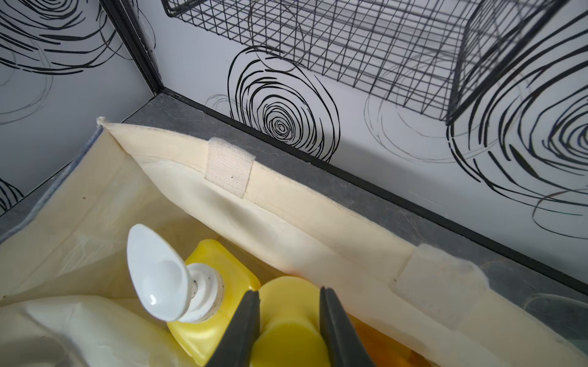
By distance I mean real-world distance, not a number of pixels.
**Now find how far pixel (442, 79) is from pixel (375, 181).**
roughly 23.9 centimetres

**Compute the depth of pixel (422, 42) in camera coordinates.**
roughly 27.4 centimetres

**checking depth order, pixel (315, 148) or pixel (473, 287) nearer the camera?**
pixel (473, 287)

**Say whether pixel (442, 79) sits closer to the lens than pixel (459, 316) does. Write 1 for yes and 0 for no.**
0

**Seen from the camera, which is farther off, pixel (375, 181) or pixel (220, 354)?**
pixel (375, 181)

